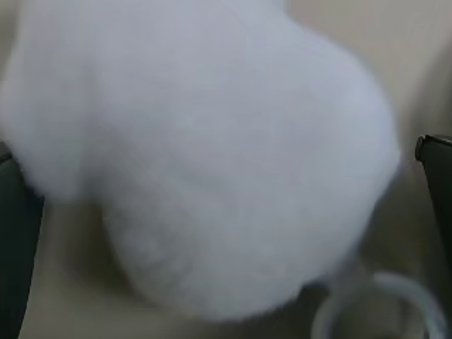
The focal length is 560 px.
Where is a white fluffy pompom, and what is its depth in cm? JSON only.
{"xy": [193, 112], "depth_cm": 7.5}
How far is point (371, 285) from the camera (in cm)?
9.3
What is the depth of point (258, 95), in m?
0.077
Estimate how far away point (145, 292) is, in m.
0.083
